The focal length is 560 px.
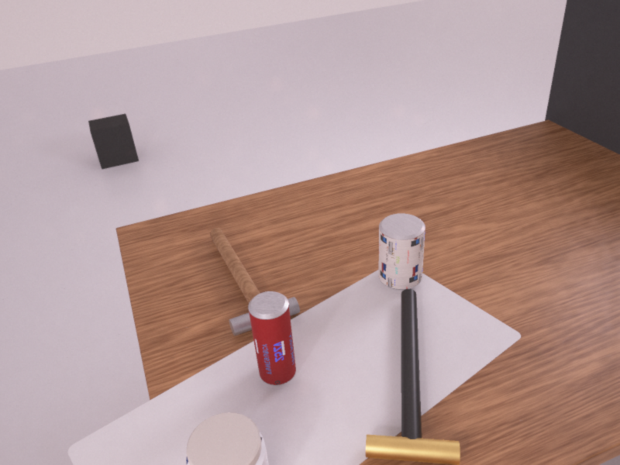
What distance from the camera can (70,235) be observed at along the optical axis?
2.34m

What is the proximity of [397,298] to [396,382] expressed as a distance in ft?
0.58

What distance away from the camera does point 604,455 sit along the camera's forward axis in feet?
2.22

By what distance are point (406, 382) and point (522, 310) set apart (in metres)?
0.26

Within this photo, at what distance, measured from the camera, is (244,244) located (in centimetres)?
107.8

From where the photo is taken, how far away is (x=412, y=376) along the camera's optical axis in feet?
2.46

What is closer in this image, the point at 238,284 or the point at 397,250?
the point at 397,250

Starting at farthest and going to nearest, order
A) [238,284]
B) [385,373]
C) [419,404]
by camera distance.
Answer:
[238,284] → [385,373] → [419,404]

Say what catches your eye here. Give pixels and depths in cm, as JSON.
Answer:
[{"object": "can", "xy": [401, 251], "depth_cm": 88.8}, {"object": "hammer", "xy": [411, 404], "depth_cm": 71.2}]

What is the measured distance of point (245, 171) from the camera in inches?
106.73

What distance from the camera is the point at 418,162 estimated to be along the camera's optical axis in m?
1.31

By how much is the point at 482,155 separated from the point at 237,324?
30.19 inches

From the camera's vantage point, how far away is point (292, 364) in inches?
30.59

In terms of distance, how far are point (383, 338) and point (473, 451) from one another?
0.709ft

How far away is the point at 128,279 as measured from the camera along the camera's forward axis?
1.01 m

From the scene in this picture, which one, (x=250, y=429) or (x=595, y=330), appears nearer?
(x=250, y=429)

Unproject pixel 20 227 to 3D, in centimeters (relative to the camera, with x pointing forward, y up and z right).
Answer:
(241.4, 2.2, -125.3)

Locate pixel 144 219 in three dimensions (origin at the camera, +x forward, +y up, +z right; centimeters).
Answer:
(240.2, 5.5, -71.2)
